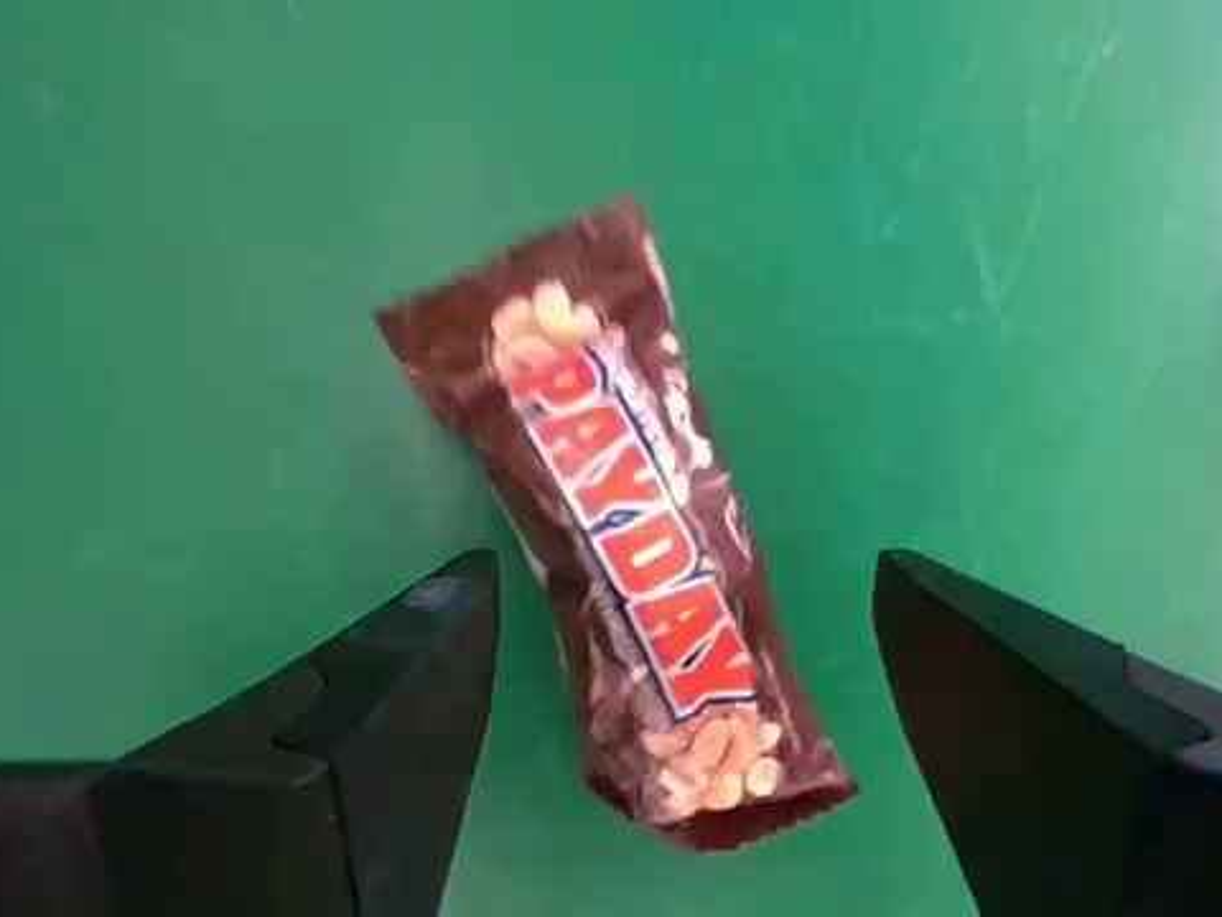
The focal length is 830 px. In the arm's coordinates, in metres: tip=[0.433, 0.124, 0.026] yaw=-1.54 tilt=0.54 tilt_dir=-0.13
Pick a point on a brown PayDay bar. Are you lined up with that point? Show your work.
Brown PayDay bar: at (630, 566)
Where the gripper would land: (705, 597)
Offset right in the picture ≈ -0.010 m
Offset up in the picture ≈ 0.004 m
Picture right, in the arm's axes = (cos(yaw), sin(yaw)) = (cos(-1.54), sin(-1.54)) = (0.031, -1.000)
Picture up, in the arm's axes = (-sin(yaw), cos(yaw)) = (1.000, 0.031)
Move = offset right × picture right + offset up × picture up = -0.010 × (0.031, -1.000) + 0.004 × (1.000, 0.031) = (0.004, 0.010) m
Goal = tip + move = (0.433, 0.124) + (0.004, 0.010) = (0.437, 0.134) m
Distance to move = √(0.004² + 0.010²) = 0.011 m
Lined up (within 0.02 m)? 0.011 < 0.02, so yes
